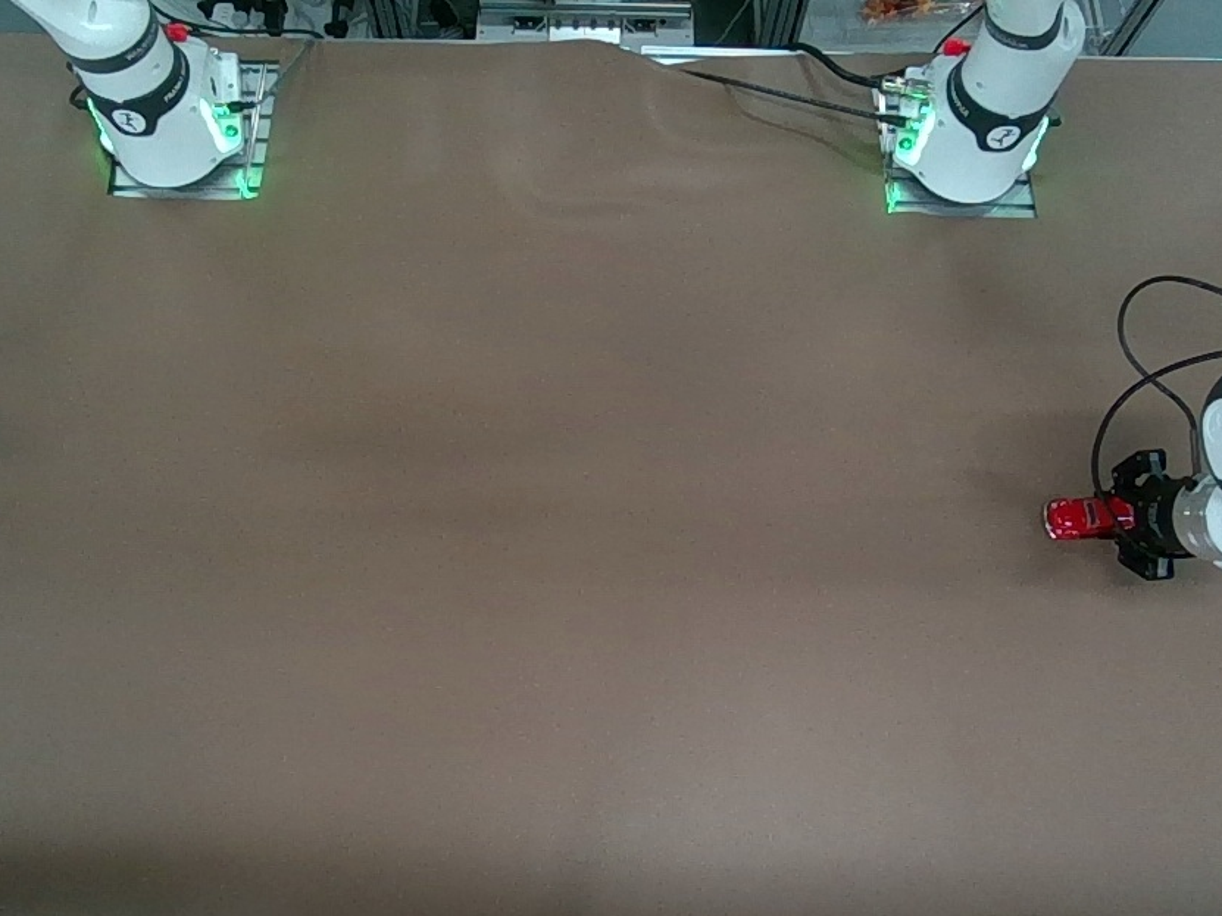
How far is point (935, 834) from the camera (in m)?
0.997
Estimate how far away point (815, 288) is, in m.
1.201
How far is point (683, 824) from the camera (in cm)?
100.3
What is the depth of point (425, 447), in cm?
113.9
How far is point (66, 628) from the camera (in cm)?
107.0
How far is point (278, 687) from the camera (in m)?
1.049
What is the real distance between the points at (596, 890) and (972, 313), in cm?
82.1
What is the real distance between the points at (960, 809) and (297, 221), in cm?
105.0
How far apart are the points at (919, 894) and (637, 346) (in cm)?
68.7
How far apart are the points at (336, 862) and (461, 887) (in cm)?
13.2
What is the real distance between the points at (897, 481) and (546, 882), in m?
0.603
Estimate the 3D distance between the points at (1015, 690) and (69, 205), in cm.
129.3
